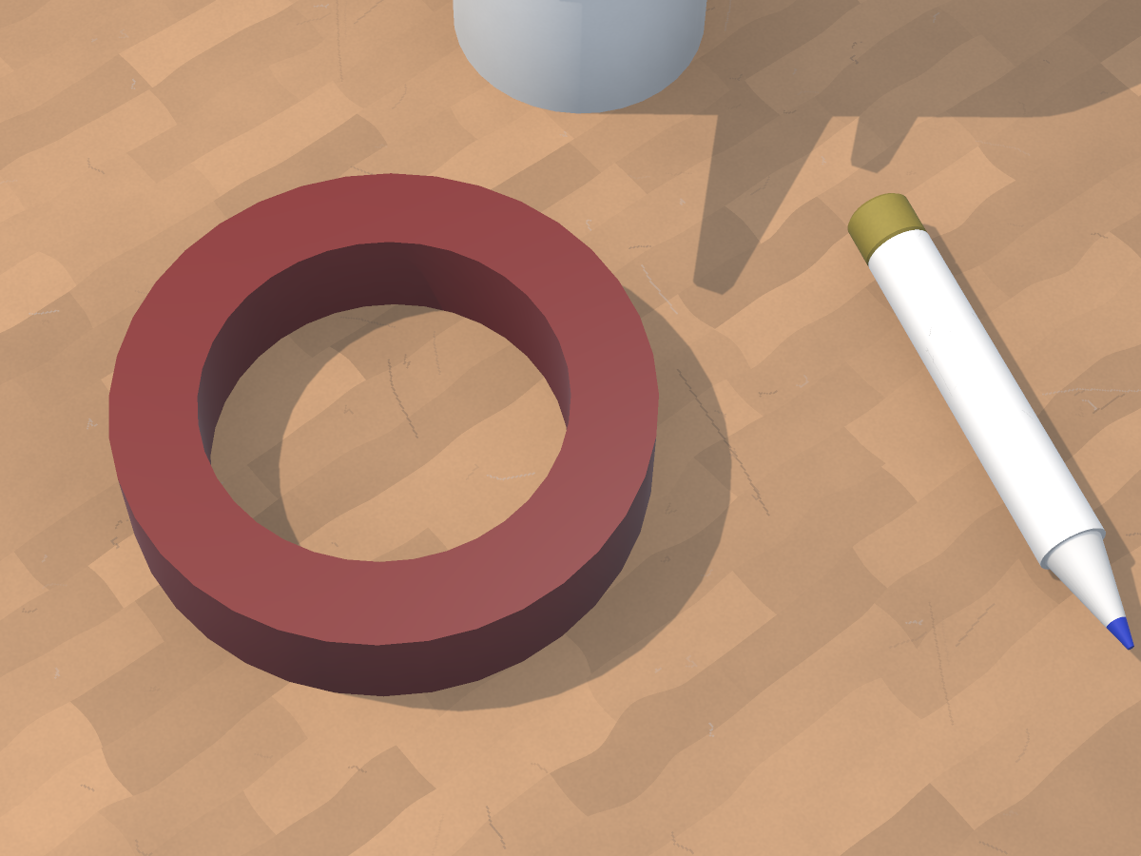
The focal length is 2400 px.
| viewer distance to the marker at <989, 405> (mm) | 501 |
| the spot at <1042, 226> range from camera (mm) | 542 |
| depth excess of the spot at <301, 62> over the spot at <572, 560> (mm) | 92 |
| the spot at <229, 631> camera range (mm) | 475 |
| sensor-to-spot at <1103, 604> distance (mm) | 483 |
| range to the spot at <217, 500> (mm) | 476 |
